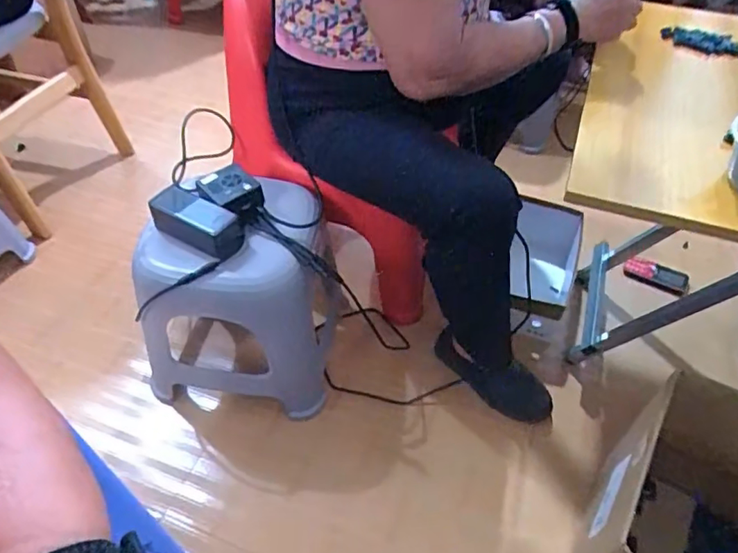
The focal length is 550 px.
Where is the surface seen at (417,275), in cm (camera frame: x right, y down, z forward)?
(9.1, -0.2, 103.3)

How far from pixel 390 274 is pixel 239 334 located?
1.076 ft

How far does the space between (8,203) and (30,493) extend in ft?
4.381

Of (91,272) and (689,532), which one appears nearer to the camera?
(689,532)

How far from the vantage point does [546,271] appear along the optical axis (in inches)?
46.27

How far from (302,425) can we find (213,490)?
180 mm

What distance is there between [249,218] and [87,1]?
6.336 ft

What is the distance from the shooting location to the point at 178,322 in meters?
1.095

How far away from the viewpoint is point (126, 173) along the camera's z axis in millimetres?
1499

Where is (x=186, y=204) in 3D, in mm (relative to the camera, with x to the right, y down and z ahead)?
(-282, -111, 847)

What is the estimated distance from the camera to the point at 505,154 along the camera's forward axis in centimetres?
154.8

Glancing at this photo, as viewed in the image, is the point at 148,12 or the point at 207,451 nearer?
the point at 207,451

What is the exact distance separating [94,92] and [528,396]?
1356 millimetres

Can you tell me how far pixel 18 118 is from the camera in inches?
63.83

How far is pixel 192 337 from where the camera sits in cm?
111.1

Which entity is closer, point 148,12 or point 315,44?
point 315,44

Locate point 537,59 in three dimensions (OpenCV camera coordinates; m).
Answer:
(0.229, -0.294, 0.744)

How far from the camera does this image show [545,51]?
29.32 inches

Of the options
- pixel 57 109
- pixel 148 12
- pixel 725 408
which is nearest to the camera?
pixel 725 408

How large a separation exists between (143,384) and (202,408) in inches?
5.50

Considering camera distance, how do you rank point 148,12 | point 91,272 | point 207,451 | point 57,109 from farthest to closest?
1. point 148,12
2. point 57,109
3. point 91,272
4. point 207,451

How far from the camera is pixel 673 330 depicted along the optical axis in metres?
1.200

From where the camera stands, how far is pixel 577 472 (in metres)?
0.908
